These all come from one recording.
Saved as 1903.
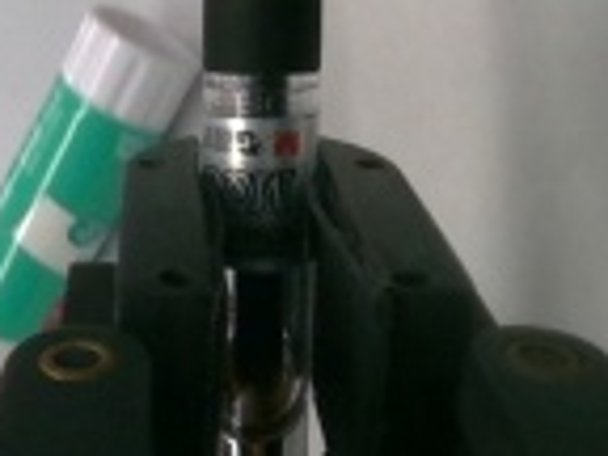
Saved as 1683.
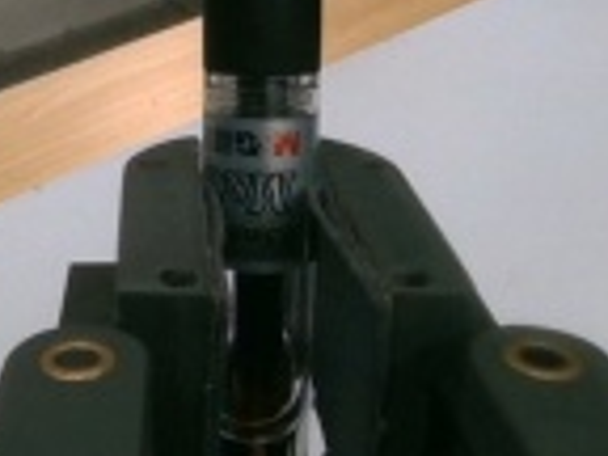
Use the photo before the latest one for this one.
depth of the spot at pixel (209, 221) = 85 mm
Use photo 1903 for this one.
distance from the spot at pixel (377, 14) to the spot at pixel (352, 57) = 9 mm
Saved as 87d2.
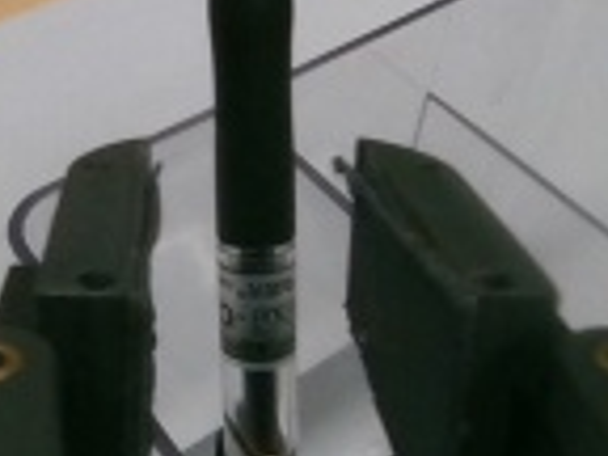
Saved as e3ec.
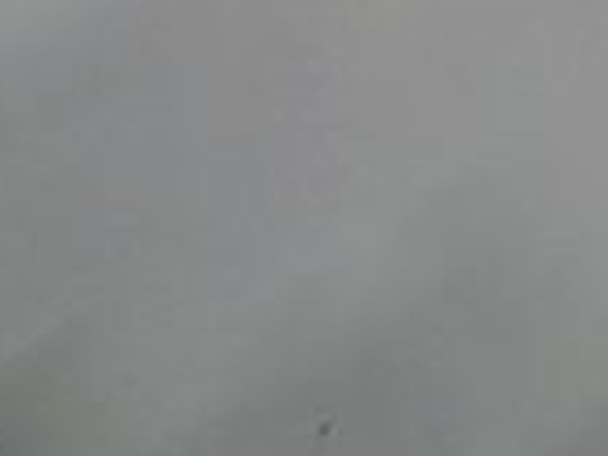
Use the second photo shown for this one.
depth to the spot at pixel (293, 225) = 85 mm
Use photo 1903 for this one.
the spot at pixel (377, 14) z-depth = 165 mm
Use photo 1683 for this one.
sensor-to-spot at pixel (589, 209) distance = 395 mm
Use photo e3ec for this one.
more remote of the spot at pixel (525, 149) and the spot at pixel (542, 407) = The spot at pixel (525, 149)
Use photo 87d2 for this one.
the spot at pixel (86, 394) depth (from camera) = 77 mm
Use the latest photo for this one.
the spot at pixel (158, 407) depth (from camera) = 124 mm
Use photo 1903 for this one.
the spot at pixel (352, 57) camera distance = 168 mm
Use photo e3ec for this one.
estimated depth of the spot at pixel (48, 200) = 138 mm
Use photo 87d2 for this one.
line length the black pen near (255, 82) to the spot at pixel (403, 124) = 75 mm
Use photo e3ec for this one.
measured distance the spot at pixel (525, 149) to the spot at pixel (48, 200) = 76 mm
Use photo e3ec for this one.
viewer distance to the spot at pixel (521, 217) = 146 mm
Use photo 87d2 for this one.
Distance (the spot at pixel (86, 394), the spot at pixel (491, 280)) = 35 mm
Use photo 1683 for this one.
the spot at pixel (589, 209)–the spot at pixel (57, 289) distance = 217 mm
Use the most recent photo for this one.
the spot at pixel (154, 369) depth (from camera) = 127 mm
